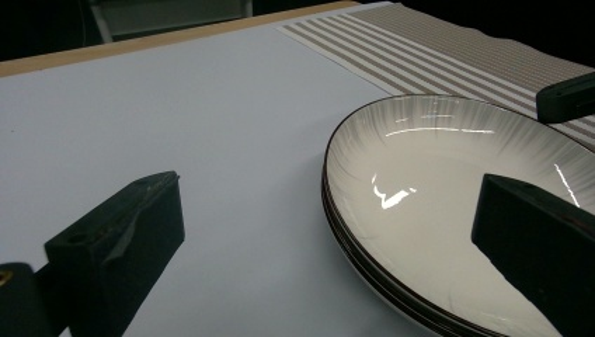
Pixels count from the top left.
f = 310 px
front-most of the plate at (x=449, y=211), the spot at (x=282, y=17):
The plate at (x=449, y=211).
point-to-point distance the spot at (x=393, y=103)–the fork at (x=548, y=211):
Fork not visible.
